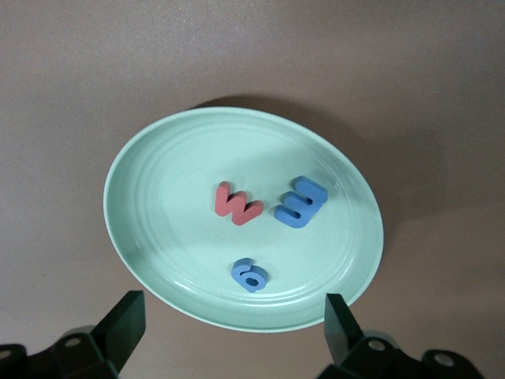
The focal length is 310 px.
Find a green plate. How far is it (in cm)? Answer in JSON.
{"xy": [181, 249], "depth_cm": 26.3}
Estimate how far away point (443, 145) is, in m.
0.19
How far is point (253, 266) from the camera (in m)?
0.26
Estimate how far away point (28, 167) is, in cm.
25.0
